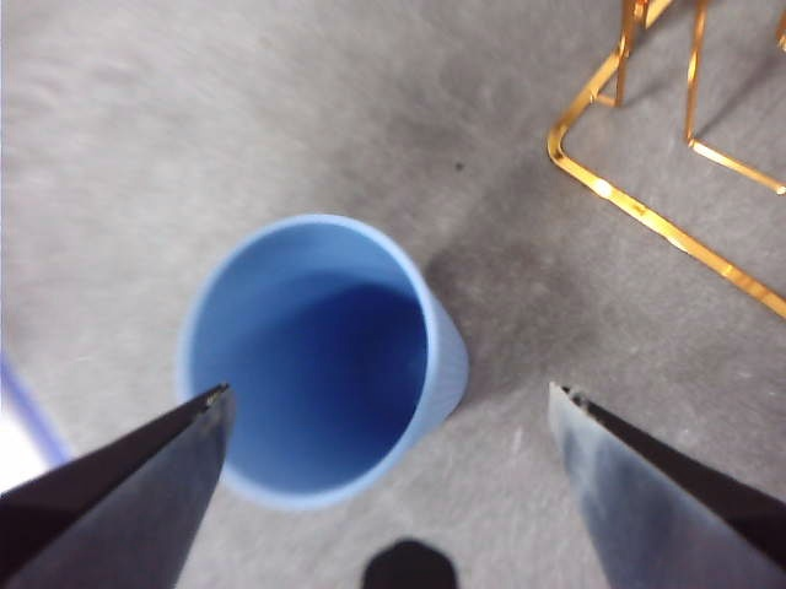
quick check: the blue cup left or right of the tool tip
Left
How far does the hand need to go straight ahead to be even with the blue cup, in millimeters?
107 millimeters
